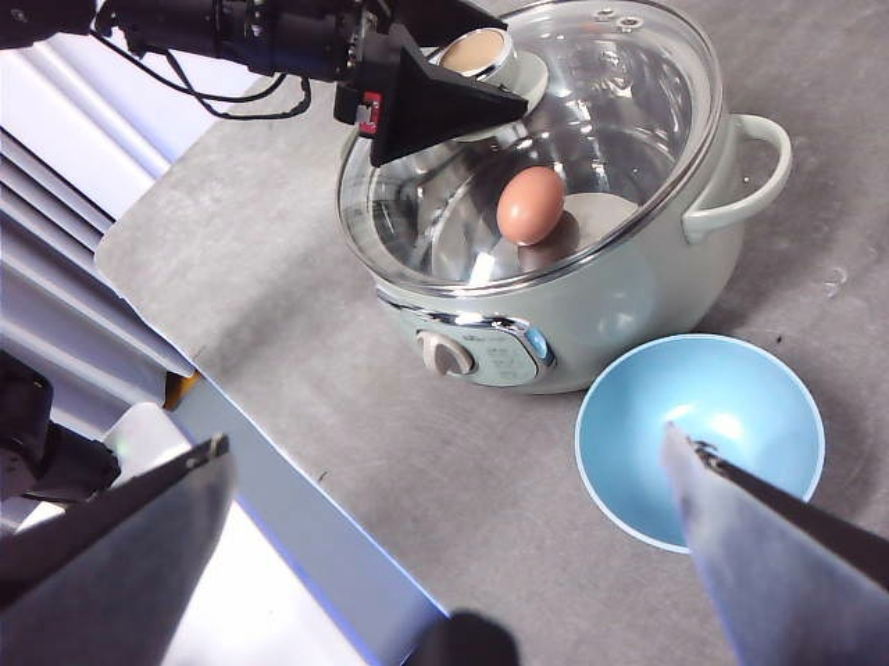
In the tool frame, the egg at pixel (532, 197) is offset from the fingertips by 2.0 inches right, 0.2 inches up and 11.9 inches forward.
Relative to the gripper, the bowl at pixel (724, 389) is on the right.
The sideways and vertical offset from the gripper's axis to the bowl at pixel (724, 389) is 6.1 inches right and 3.5 inches down.
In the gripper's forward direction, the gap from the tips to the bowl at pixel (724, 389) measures 8.2 inches.
